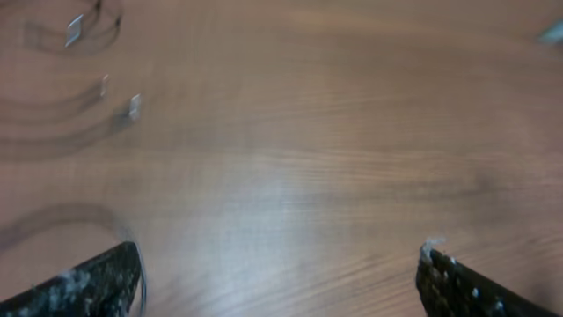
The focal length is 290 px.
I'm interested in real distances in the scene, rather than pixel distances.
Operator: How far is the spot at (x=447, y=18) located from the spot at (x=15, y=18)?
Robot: 88.9 cm
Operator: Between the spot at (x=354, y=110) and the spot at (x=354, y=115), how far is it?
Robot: 1.1 cm
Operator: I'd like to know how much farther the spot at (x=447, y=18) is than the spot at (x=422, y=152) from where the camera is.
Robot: 22.6 cm
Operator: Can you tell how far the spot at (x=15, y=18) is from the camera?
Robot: 41.4 cm
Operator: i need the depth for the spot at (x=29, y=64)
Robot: 38.9 cm
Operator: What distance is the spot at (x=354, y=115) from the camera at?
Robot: 50.2 cm
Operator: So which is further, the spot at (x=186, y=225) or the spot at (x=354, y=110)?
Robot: the spot at (x=354, y=110)
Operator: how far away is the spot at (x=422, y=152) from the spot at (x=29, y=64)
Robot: 61.9 cm
